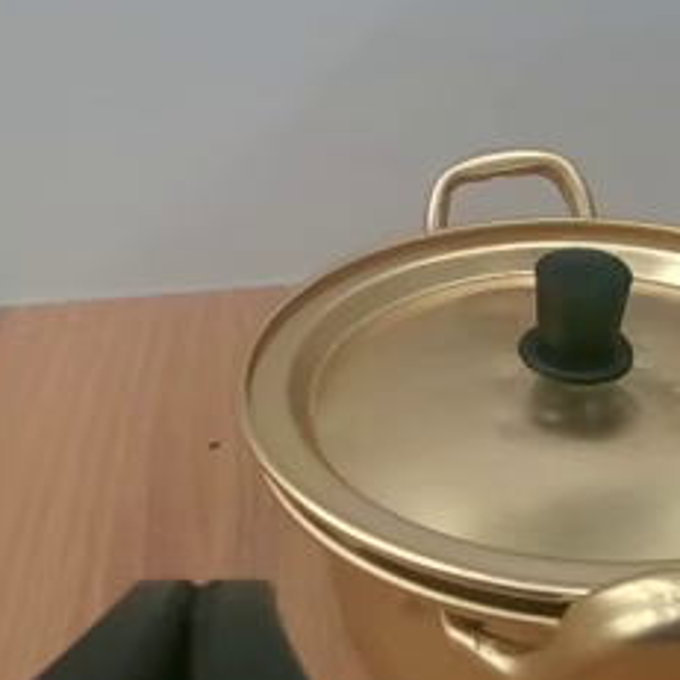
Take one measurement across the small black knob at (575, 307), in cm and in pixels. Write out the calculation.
Physical size ≈ 3.3 cm
Opposite edges: (575, 248), (575, 384)
Size in pixels = 384 - 248 = 136 px
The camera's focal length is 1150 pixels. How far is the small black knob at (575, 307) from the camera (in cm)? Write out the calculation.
Distance from the camera = focal length × physical size / size in pixels = 1150 × 3.3 / 136 = 27.9 cm
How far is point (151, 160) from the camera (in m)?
0.473
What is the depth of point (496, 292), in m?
0.334
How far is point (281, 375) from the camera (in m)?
0.298
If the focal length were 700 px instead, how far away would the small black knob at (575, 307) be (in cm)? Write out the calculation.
Distance from the camera = focal length × physical size / size in pixels = 700 × 3.3 / 136 = 17.0 cm
